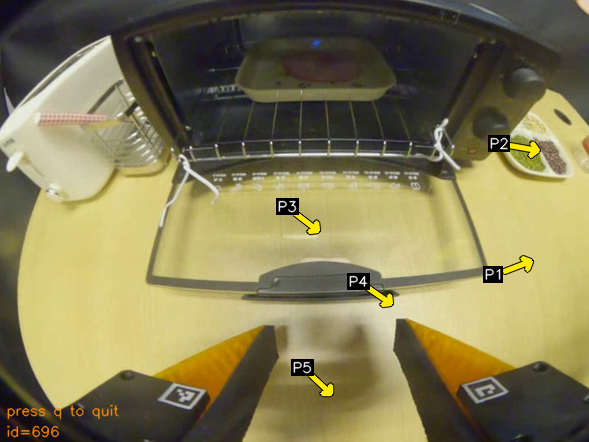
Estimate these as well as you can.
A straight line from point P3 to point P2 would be 355 mm long.
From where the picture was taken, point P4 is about 200 mm away.
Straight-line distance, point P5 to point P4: 101 mm.
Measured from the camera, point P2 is 246 mm away.
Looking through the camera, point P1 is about 195 mm away.
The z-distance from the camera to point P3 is 236 mm.
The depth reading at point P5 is 169 mm.
